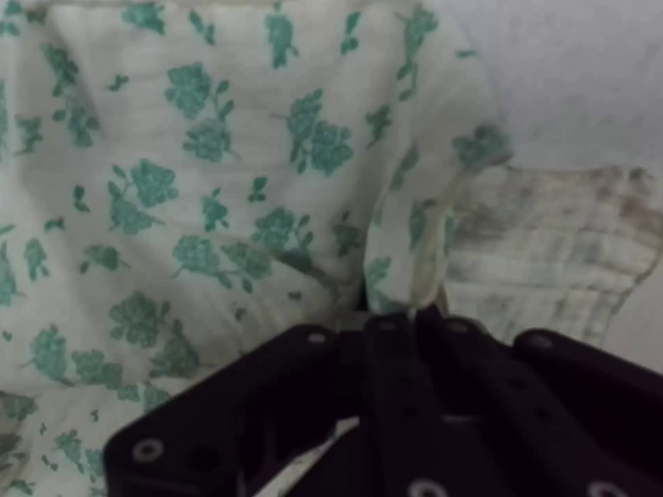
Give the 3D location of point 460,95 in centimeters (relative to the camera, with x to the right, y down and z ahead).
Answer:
(3.8, -4.5, 15.2)

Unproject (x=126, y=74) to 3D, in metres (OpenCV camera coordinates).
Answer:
(-0.061, -0.052, 0.148)

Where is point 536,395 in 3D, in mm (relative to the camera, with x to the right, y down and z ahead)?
(38, 27, 96)

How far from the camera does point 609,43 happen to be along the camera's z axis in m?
0.14

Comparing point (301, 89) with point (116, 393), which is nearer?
point (301, 89)

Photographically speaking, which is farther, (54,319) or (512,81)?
(54,319)

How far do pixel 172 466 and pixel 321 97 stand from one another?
10.9cm

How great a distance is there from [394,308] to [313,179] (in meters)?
0.05

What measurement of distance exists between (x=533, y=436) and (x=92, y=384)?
154mm

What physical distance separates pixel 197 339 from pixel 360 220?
0.230ft

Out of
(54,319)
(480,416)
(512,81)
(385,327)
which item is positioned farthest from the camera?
(54,319)

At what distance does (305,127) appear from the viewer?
0.15 metres

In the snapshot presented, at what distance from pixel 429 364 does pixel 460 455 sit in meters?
0.05

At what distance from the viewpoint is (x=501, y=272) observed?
0.17 metres

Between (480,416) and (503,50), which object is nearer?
(480,416)

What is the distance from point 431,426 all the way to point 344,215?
9.0 cm

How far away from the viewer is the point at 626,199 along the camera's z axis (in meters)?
0.17

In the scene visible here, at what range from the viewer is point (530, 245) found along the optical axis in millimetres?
172

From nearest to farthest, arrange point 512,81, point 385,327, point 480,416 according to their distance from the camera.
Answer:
point 480,416 → point 385,327 → point 512,81

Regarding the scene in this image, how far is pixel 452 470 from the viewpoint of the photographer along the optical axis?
75mm

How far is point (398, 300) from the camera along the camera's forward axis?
147 mm

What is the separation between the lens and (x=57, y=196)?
16.1 centimetres

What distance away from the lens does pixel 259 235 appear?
167 millimetres
